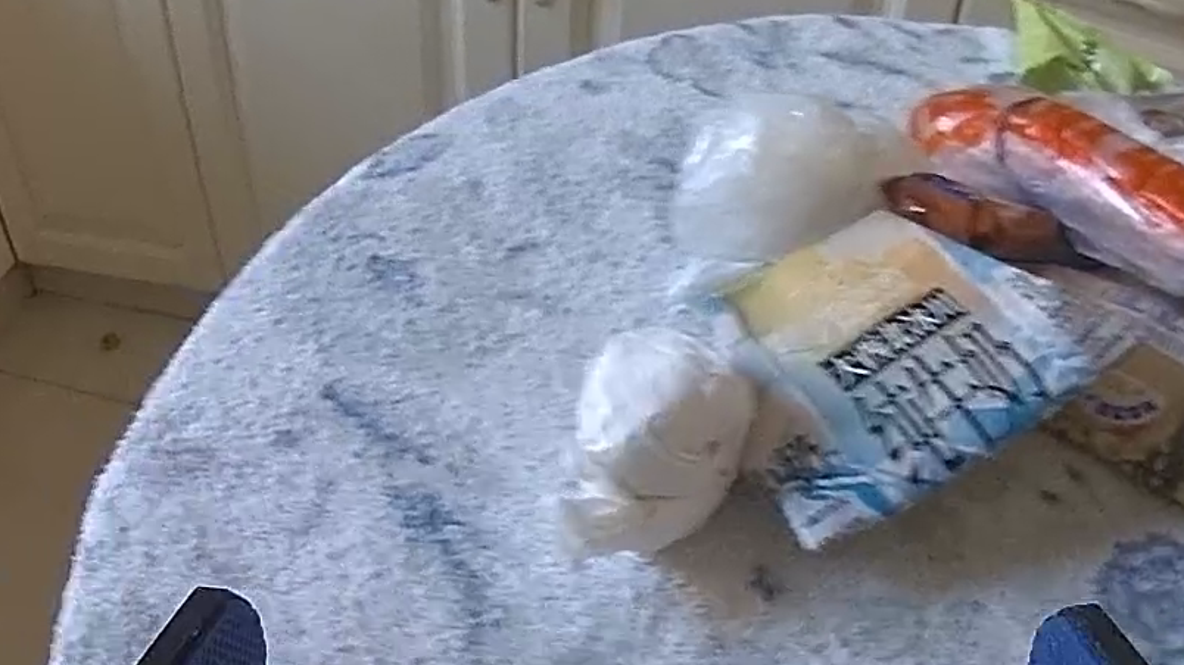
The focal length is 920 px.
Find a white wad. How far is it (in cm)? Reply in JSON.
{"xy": [663, 442], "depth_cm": 18.8}
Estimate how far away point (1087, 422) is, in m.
0.227
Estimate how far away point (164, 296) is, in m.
1.193
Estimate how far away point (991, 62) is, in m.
0.395
